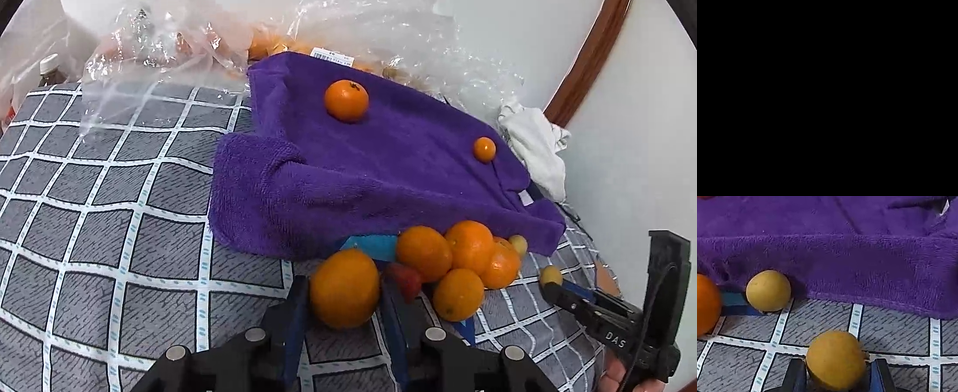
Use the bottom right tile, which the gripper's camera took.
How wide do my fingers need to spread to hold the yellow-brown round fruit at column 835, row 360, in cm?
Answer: 2.8
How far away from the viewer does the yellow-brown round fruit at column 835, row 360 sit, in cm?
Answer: 11.5
